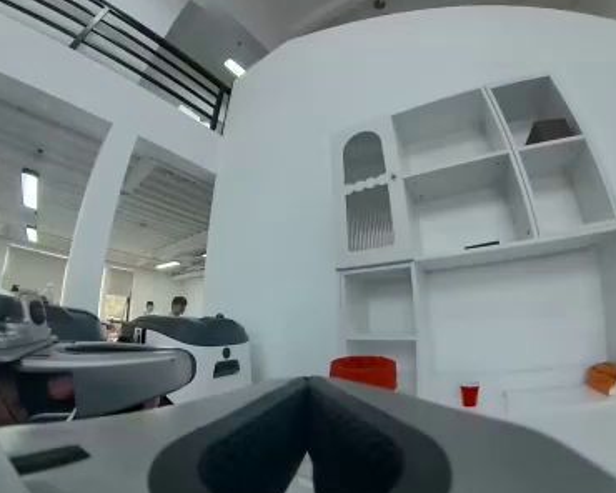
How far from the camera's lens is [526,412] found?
0.489 m

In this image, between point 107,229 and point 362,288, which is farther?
point 107,229

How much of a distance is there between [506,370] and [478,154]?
0.850m

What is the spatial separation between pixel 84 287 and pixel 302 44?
8.338 feet

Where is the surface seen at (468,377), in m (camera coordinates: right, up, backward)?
(0.590, -0.483, -0.767)

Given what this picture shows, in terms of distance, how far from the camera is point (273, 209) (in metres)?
1.547

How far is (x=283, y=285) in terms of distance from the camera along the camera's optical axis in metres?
1.359

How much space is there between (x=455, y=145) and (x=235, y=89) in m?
2.401

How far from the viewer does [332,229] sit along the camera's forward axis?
1.257m

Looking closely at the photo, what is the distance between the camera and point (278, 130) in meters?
1.722

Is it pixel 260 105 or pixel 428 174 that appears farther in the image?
pixel 260 105

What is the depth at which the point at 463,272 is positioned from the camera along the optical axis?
0.874 metres

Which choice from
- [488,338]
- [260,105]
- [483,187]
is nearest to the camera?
[488,338]

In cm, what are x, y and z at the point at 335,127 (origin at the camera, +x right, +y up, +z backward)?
(16.1, 70.9, -140.5)

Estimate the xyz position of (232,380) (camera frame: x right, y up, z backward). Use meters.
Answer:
(-0.352, -0.618, -1.055)

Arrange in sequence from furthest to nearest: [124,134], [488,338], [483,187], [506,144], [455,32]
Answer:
1. [124,134]
2. [455,32]
3. [483,187]
4. [488,338]
5. [506,144]

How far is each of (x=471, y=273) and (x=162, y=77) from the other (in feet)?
10.002

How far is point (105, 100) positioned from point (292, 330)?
1.991 metres

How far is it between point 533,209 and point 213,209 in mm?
2026

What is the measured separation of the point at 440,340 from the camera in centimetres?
86.5

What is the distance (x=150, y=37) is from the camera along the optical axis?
5.986 ft

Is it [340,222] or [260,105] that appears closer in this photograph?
[340,222]

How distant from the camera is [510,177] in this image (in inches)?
27.81
